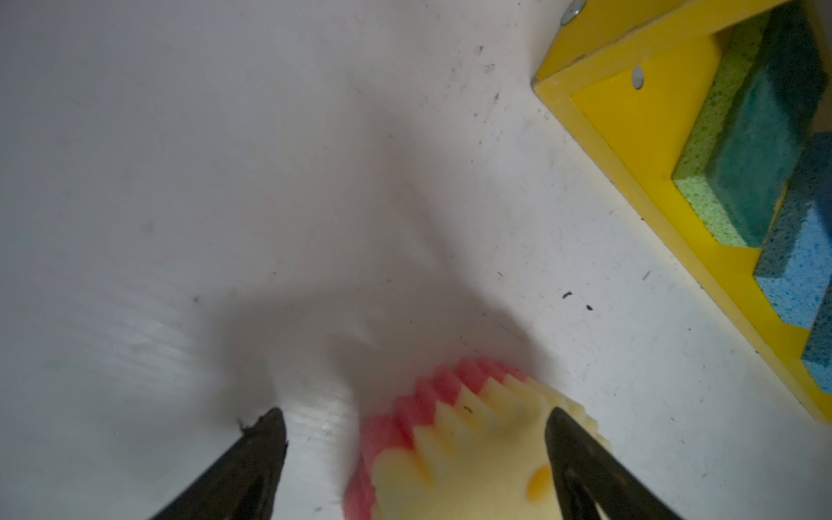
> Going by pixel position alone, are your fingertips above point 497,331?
No.
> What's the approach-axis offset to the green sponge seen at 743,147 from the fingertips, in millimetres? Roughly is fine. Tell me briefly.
About 94 mm along the axis.
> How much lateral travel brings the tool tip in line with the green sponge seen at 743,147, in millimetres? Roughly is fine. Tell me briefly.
I'd say 172 mm to the right.
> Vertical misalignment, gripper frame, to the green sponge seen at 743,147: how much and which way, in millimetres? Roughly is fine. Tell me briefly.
Approximately 66 mm up.
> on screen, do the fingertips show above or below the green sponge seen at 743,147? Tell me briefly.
The fingertips appear below the green sponge seen at 743,147 in the image.
